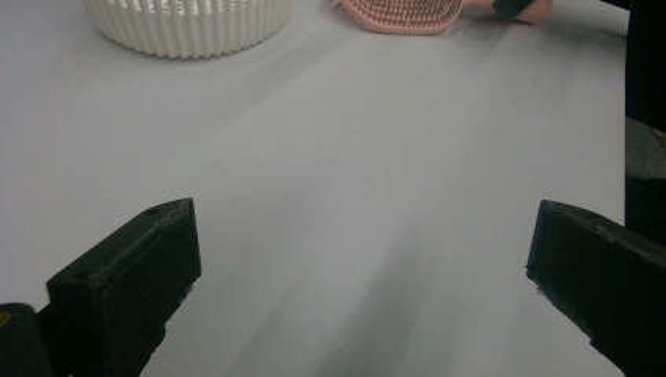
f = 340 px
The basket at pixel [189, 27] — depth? 0.204 m
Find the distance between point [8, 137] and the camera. 0.167 m
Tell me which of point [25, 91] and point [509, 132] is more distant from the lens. point [509, 132]
